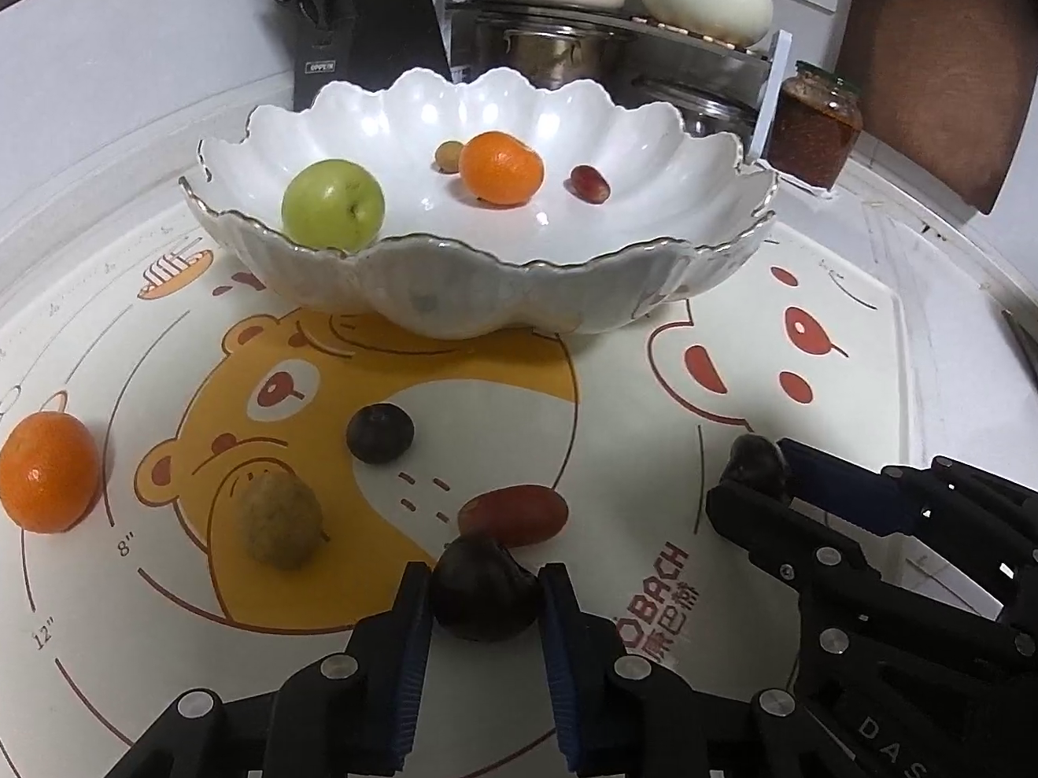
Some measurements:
Is the oblong red fruit near (513,513) narrow enough for a parallel gripper with a 0.7 cm stroke?
A: No
B: Yes
A
If the white bowl near (490,297) is your reference, is the oblong red fruit near (513,513) up or down in this image?
A: up
B: down
B
To bring the white bowl near (490,297) over to the dark plum near (485,589), does the robot need to move it down or up in the image?
A: down
B: up
A
